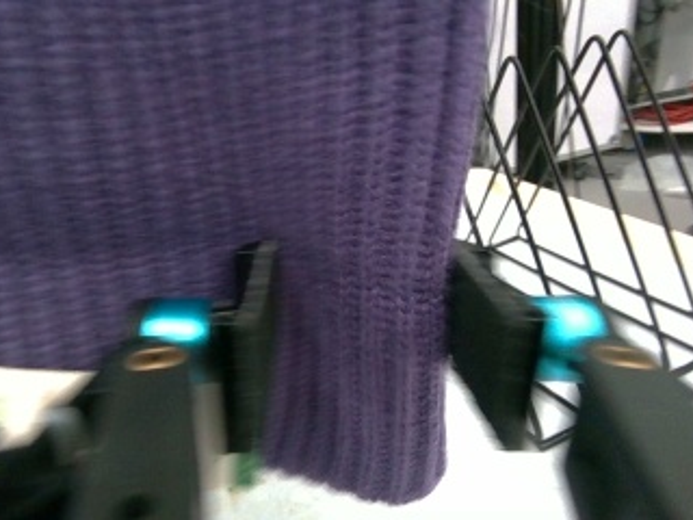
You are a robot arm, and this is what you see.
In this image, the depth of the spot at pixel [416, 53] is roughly 92 millimeters.
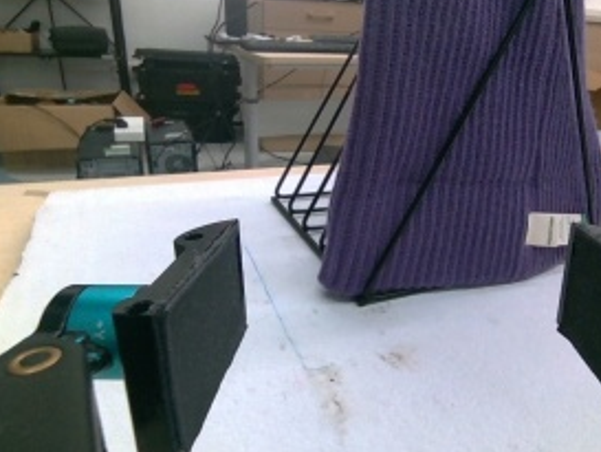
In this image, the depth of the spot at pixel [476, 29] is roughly 223 millimeters.
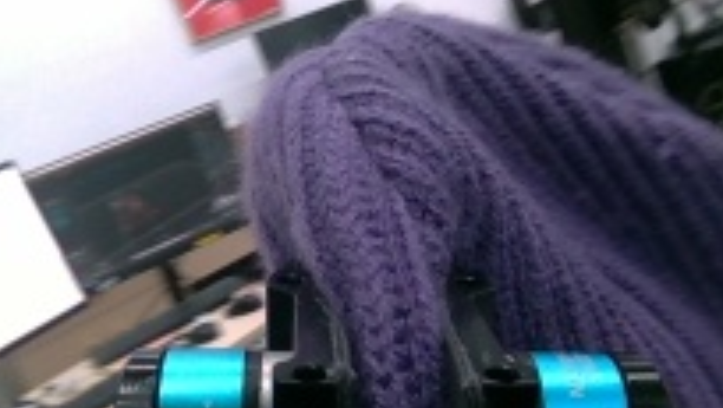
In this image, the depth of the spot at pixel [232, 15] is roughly 3549 millimeters.
